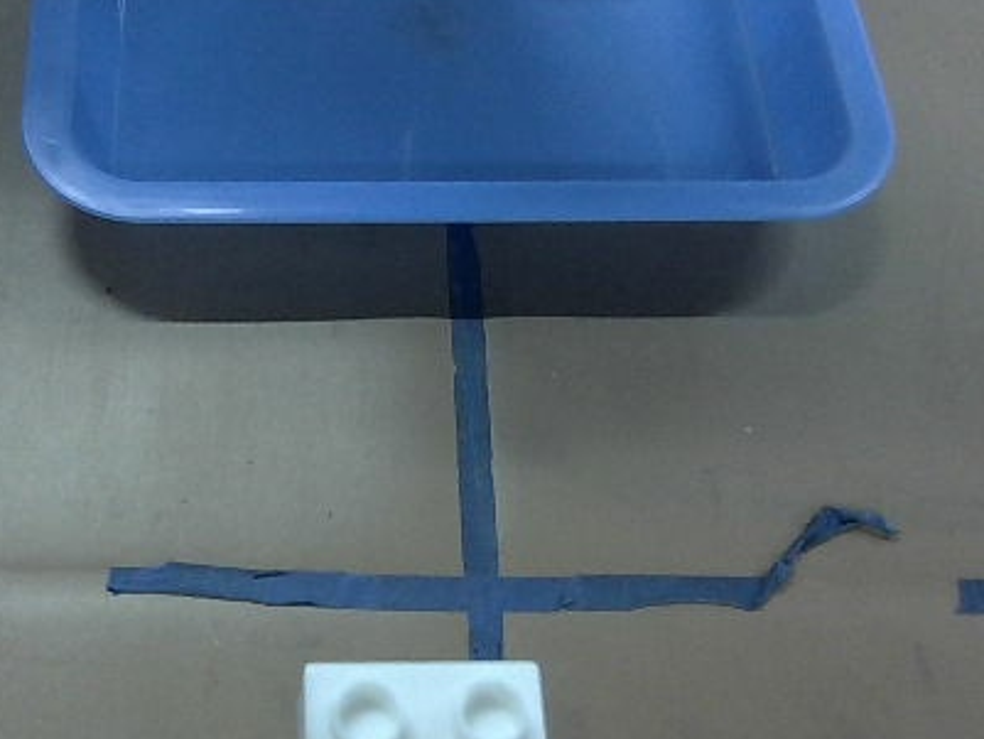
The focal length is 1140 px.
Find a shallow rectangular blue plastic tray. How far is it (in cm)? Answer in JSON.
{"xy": [558, 25], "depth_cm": 40.1}
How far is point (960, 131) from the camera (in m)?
0.390
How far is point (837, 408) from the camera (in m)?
0.343
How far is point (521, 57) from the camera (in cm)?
39.4
